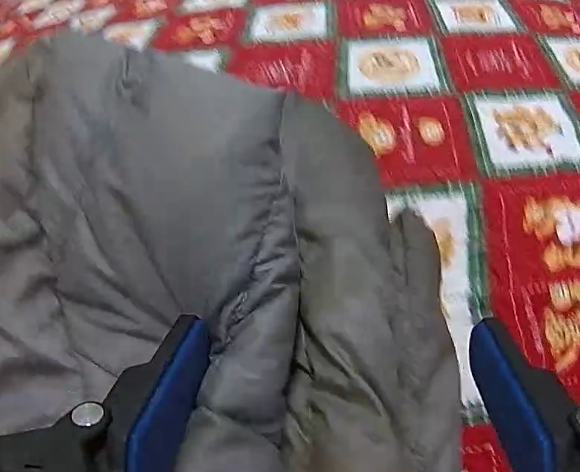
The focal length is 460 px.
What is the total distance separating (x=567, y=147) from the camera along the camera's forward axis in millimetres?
272

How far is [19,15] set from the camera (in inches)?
24.97

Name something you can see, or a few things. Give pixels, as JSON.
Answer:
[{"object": "jacket", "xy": [126, 213]}]

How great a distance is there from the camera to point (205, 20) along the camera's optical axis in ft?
1.487

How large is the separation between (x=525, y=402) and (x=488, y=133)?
0.262m

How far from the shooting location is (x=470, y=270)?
0.232 meters

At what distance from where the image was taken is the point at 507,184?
10.31 inches

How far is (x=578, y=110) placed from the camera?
0.292 m

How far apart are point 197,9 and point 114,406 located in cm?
50.4

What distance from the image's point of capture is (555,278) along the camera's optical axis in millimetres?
217

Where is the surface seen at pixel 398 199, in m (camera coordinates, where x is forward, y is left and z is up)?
(0.270, -0.065, 0.022)

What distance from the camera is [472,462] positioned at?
6.78 inches

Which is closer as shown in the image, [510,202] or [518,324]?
[518,324]

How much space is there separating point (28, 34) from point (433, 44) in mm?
580

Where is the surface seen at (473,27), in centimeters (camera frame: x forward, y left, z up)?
(38.1, -17.5, 20.1)

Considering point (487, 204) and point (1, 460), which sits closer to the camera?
point (1, 460)

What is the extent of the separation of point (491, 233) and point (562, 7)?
0.349 m

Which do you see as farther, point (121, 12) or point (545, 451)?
point (121, 12)
